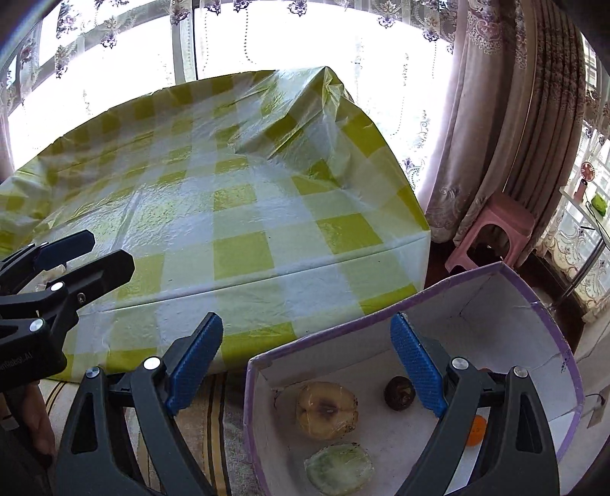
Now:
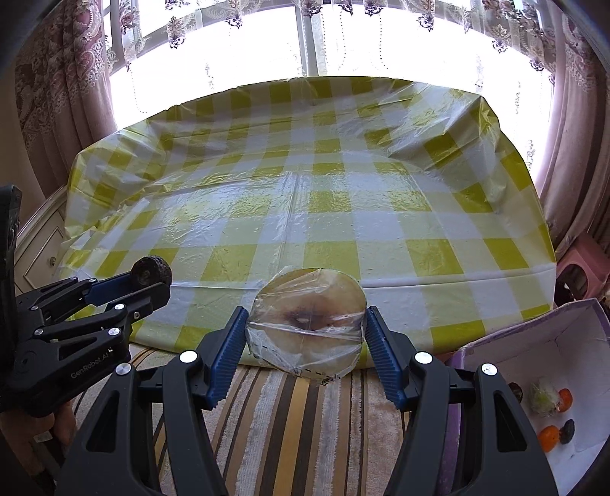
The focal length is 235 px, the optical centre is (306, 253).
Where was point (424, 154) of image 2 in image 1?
[267, 142]
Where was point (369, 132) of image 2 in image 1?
[220, 131]
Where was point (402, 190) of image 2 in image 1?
[231, 187]
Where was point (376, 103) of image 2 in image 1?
[233, 99]
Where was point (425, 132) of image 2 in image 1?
[268, 119]
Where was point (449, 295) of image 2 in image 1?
[249, 296]
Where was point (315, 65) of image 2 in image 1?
[182, 72]
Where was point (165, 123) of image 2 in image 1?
[51, 157]
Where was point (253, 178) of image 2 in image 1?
[108, 203]
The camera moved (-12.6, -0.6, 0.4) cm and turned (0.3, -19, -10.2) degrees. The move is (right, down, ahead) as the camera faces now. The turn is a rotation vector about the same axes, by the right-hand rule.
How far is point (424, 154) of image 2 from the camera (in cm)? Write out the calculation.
Match in image 1: (267, 142)
Lens distortion: too large to triangulate
Estimated depth ≈ 36.1 cm
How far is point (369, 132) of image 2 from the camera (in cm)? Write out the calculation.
Match in image 1: (220, 131)
Lens distortion: too large to triangulate
Estimated depth ≈ 46.3 cm
